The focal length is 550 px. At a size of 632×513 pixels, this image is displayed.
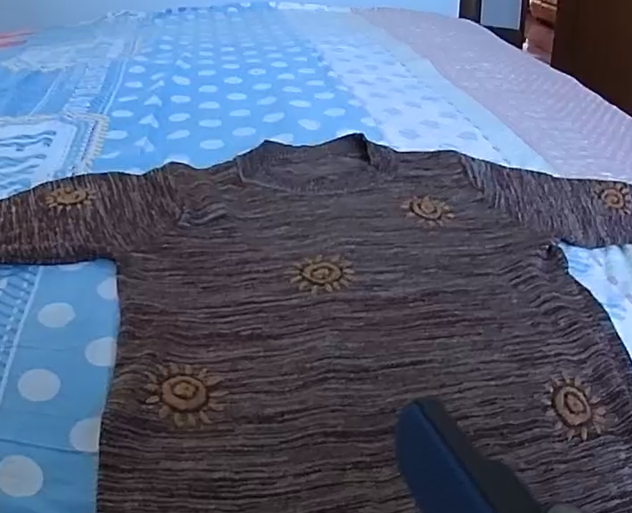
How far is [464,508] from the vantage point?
0.280ft

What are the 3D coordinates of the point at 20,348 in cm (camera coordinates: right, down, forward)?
(-20.9, 6.9, 34.4)

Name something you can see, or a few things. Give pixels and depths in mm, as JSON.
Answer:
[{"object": "brown knit sweater", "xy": [320, 352], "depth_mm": 372}]

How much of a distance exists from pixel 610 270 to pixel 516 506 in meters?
0.493

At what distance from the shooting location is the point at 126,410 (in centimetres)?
31.1

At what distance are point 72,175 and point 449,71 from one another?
29.51 inches

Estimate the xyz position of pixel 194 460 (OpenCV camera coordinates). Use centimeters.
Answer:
(-6.6, 12.0, 29.8)

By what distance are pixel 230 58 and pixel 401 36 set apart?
1.508ft

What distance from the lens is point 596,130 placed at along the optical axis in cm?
82.5

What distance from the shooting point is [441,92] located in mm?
886

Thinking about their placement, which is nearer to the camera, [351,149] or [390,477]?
[390,477]

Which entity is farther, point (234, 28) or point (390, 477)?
point (234, 28)

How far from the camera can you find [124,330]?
0.373 meters

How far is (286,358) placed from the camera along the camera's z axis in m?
0.367

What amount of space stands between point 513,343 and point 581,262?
16.6cm

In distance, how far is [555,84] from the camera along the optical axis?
1.020 m

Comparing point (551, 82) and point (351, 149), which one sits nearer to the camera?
point (351, 149)

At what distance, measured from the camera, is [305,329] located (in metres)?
0.391
